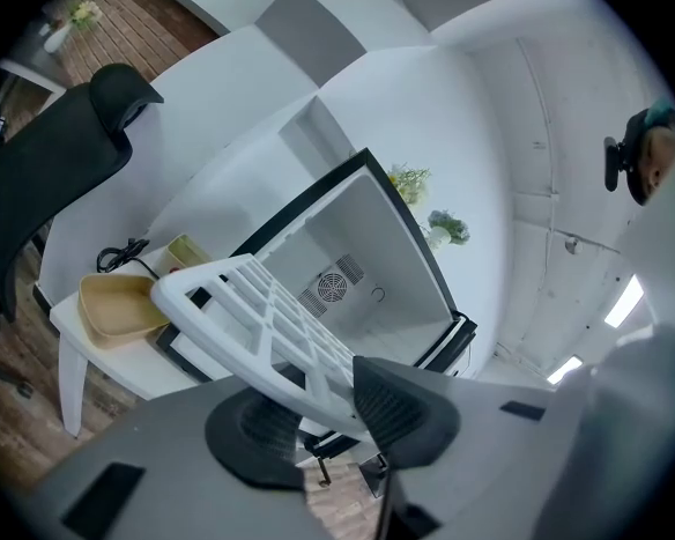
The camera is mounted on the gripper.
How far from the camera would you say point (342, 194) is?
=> Measured from the camera, point (342, 194) is 32.0cm away.
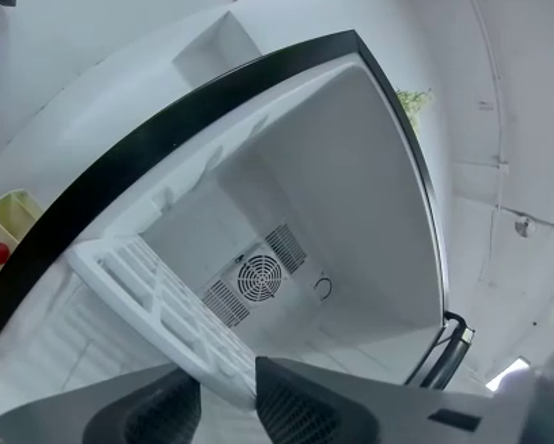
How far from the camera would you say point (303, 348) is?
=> Measured from the camera, point (303, 348) is 34.5cm away.
